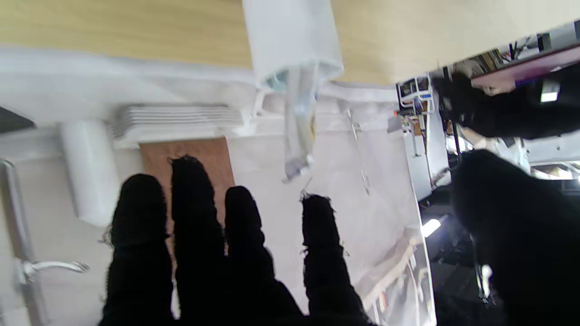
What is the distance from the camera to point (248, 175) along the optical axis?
1.921ft

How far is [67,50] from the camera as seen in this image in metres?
0.34

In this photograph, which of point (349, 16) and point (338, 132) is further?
point (338, 132)

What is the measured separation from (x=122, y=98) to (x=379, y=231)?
33.60 inches

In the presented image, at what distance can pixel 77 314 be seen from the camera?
13.92 inches

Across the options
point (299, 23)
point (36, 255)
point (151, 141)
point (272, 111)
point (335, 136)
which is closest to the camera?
point (299, 23)

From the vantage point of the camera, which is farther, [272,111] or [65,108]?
[272,111]

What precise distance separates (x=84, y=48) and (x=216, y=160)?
10.94 inches

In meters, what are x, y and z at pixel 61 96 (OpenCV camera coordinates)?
(-0.340, -0.108, 0.376)

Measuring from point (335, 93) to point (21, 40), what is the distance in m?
0.73

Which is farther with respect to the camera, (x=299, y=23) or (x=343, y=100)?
(x=343, y=100)

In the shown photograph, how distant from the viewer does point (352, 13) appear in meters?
0.39

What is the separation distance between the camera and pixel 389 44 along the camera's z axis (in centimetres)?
54.3

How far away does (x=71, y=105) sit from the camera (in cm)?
38.2

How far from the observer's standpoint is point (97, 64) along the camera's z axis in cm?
39.7

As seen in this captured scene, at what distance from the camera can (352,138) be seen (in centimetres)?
86.3

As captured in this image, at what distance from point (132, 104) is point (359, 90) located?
2.456 ft

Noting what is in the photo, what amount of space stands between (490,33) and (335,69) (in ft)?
1.83

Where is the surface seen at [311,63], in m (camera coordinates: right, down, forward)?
(0.028, -0.104, 0.247)

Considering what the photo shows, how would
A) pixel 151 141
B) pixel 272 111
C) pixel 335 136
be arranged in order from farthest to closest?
1. pixel 335 136
2. pixel 272 111
3. pixel 151 141

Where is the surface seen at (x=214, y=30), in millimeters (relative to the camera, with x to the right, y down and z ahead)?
(-101, -201, 364)

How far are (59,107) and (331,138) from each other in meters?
0.65

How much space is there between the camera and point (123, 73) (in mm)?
421
